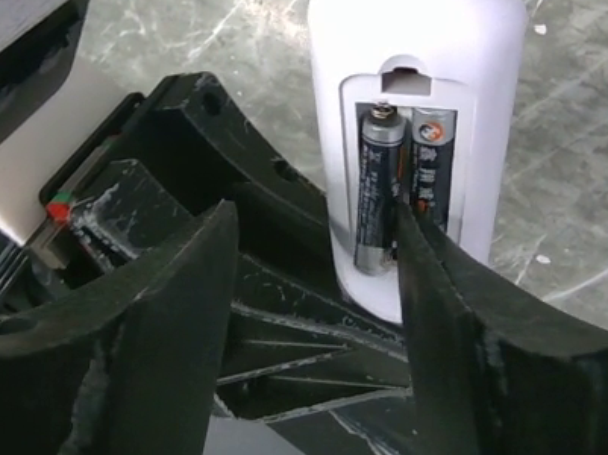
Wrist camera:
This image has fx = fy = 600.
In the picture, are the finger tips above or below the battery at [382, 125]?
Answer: below
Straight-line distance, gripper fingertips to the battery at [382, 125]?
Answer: 1.3 inches
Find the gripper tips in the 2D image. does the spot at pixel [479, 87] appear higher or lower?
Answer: higher
